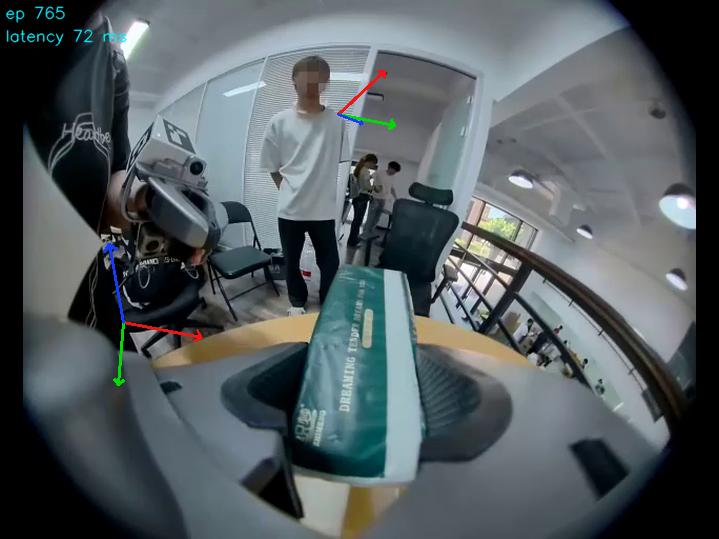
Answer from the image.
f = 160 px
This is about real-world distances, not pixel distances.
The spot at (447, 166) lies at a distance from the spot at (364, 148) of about 236.5 centimeters.
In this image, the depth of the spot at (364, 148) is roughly 279.0 centimeters.
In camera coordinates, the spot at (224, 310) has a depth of 105.3 centimeters.
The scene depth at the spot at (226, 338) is 20.1 centimeters.
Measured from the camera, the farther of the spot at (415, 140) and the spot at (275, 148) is the spot at (415, 140).
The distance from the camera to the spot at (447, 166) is 110.9 centimeters.
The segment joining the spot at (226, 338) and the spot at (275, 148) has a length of 83.4 centimeters.
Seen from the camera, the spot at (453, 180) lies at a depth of 99.7 centimeters.
